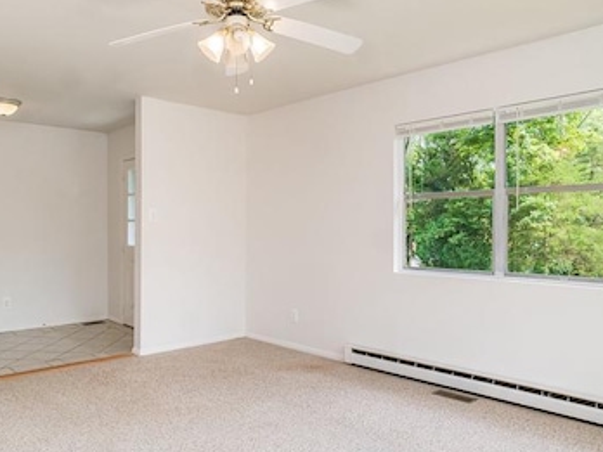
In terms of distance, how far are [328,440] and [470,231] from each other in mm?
1937

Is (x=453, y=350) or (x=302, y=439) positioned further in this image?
(x=453, y=350)

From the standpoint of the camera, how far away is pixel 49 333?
5.61m

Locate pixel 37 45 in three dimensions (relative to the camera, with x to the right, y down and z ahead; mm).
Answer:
(-1784, -1214, 3301)

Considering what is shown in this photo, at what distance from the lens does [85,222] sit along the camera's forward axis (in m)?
6.36

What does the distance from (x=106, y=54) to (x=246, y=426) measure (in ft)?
8.80

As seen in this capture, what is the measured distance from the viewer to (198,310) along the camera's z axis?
17.0 feet

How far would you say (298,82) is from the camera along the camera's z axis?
435cm

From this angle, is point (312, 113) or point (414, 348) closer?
point (414, 348)

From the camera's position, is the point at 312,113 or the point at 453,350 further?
the point at 312,113

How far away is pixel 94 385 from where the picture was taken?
148 inches

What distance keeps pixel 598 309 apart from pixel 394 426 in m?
1.43

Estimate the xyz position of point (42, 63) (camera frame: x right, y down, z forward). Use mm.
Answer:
(-1934, -1213, 3654)

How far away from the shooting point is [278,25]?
96.7 inches

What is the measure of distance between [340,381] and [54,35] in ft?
10.5

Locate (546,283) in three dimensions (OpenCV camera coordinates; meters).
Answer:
(1.59, 0.37, 3.53)

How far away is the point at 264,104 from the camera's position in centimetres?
514

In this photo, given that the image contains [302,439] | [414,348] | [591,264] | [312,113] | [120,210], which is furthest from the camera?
[120,210]

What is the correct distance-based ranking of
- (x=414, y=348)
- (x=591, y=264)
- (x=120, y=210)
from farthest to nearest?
(x=120, y=210), (x=414, y=348), (x=591, y=264)

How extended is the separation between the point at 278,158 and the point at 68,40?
247 centimetres

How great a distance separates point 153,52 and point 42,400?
2.53 m

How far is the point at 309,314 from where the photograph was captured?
4.96 meters

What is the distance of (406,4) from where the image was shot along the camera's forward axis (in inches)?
114
